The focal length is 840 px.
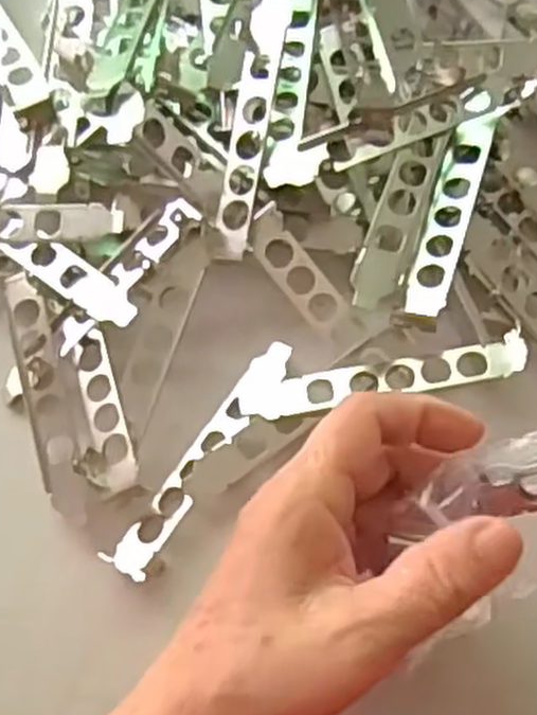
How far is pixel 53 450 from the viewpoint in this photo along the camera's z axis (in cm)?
35.6

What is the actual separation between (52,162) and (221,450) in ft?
0.509

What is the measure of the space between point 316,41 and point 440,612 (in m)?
0.273

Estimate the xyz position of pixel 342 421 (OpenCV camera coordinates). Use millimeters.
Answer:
(25, 23, 282)

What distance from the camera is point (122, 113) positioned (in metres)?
0.377

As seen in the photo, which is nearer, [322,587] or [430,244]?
[322,587]

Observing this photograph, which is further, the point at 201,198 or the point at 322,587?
the point at 201,198

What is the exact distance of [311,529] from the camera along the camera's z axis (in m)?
0.264

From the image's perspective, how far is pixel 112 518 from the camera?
1.154 feet

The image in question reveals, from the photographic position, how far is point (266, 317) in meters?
0.382

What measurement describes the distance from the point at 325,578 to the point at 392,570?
22 mm

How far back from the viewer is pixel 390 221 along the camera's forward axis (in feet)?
1.203

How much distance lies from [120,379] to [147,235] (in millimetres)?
66

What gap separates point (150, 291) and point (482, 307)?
0.478 ft

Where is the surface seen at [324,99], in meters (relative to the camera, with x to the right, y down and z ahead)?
(0.027, -0.118, 0.412)

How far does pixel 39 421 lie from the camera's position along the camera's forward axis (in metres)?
0.364

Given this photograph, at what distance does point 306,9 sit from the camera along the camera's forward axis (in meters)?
0.417

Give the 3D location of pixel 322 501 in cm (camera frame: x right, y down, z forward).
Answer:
(1.8, 4.8, 26.8)

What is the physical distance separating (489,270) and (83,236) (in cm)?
18.2

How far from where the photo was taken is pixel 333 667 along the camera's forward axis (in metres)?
0.238
